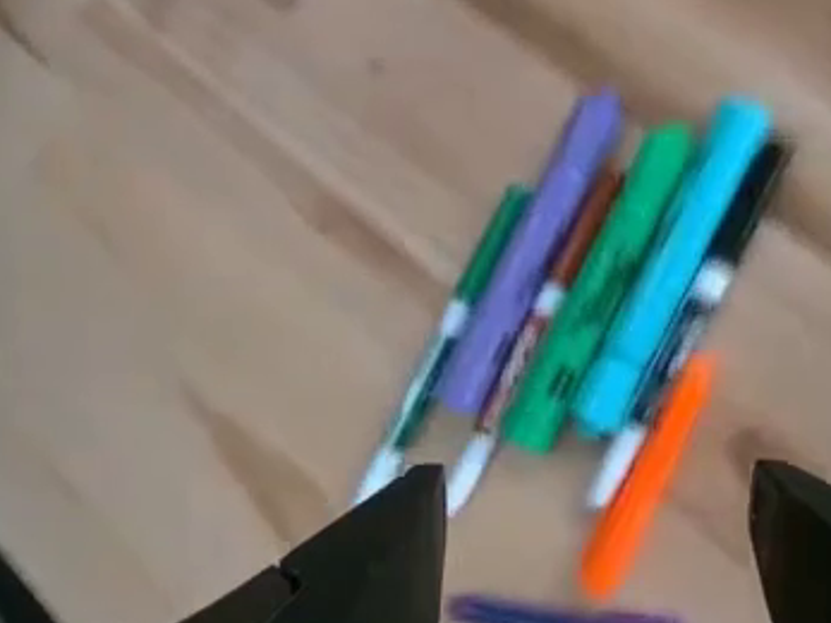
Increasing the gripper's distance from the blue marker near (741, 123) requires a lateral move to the left.
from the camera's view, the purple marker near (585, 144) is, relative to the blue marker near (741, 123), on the left.
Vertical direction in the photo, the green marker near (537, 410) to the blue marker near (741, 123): up.
